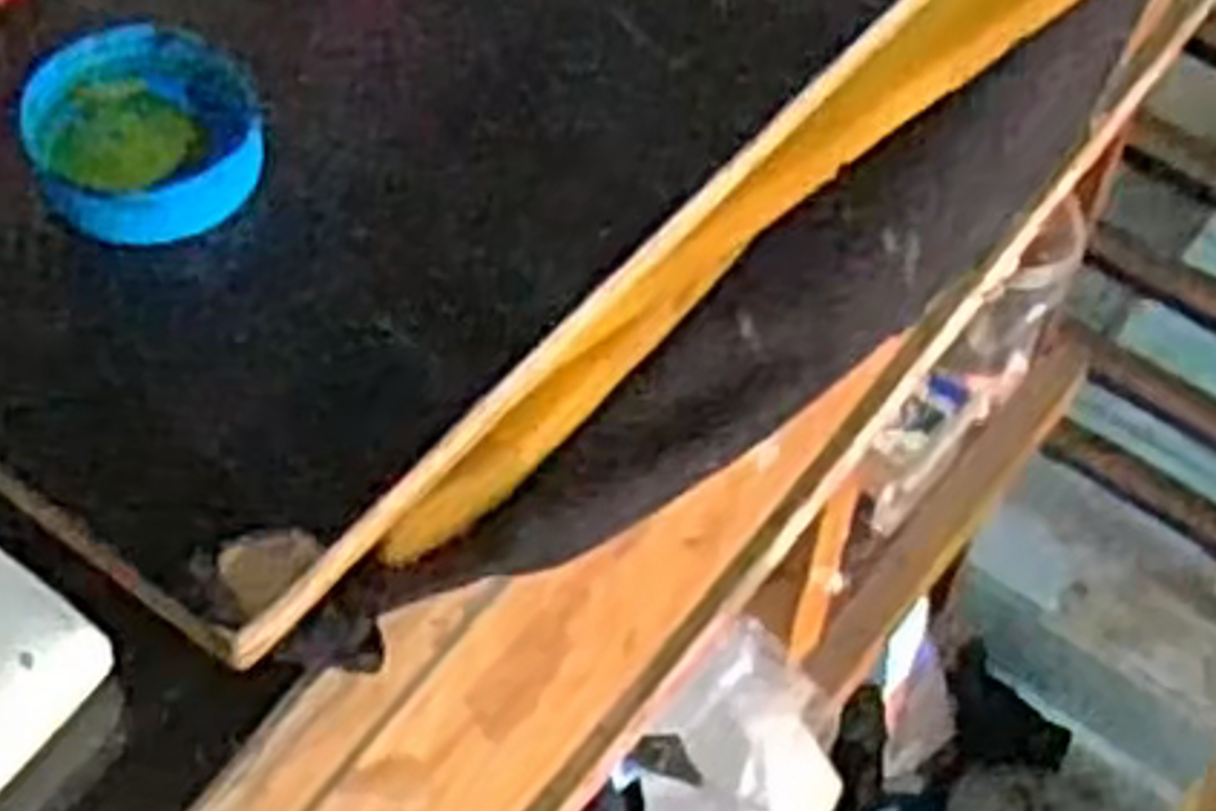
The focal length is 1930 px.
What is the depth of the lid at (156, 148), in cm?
52.5
